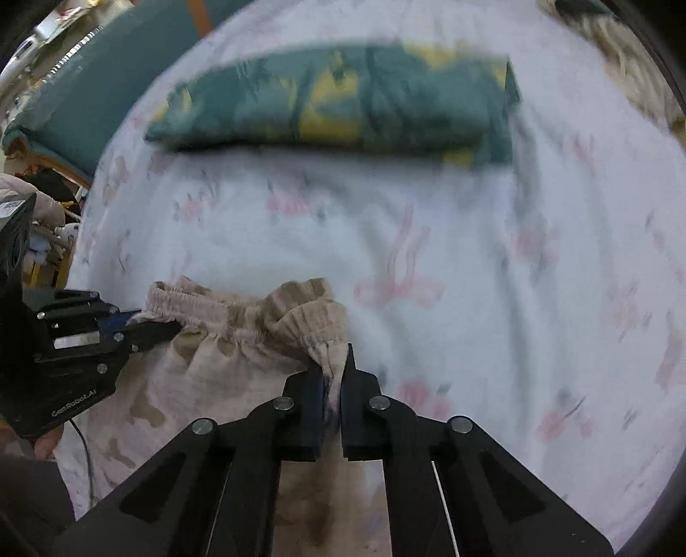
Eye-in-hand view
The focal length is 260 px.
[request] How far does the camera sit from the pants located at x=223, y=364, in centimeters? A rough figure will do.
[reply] 14 cm.
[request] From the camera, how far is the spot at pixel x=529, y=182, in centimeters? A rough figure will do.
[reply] 13 cm.
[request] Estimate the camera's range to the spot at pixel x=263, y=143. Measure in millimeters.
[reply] 189 mm.
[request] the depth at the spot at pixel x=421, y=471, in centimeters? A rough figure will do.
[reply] 5 cm.
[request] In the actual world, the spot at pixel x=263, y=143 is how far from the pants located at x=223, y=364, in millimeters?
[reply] 170 mm.
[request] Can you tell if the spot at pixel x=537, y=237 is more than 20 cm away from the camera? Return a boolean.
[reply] False
